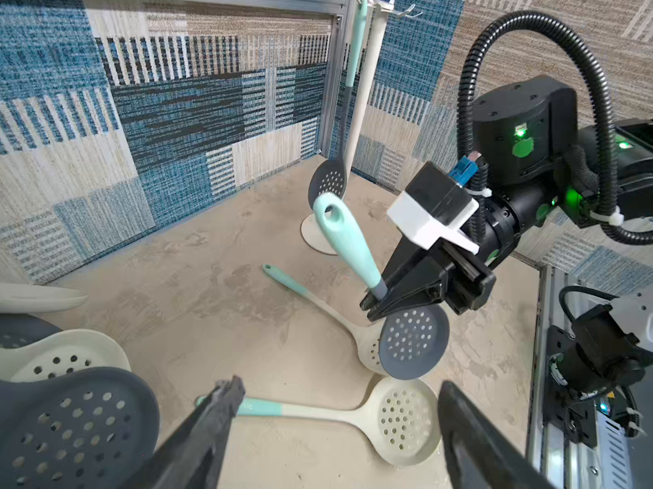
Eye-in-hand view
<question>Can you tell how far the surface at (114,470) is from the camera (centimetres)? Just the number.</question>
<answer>22.5</answer>
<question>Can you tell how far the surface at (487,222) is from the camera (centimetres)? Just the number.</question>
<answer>24.1</answer>
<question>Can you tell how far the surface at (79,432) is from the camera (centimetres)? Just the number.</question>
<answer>21.6</answer>
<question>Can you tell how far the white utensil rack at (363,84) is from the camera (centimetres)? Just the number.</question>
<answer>42.4</answer>
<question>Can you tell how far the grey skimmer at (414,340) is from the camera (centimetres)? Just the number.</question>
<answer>31.4</answer>
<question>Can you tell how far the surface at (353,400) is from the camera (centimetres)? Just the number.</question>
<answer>40.2</answer>
